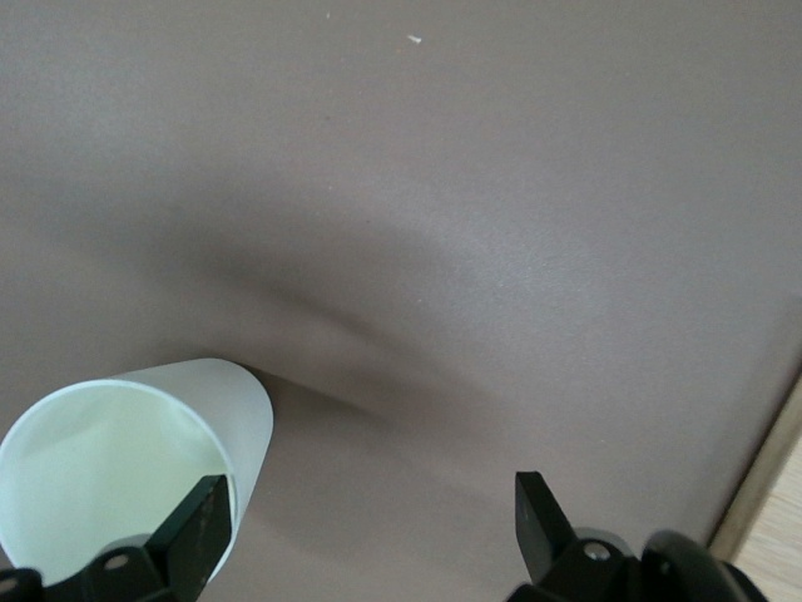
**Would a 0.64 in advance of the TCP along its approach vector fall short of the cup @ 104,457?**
yes

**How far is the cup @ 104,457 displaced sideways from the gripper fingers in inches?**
left 4.2 in

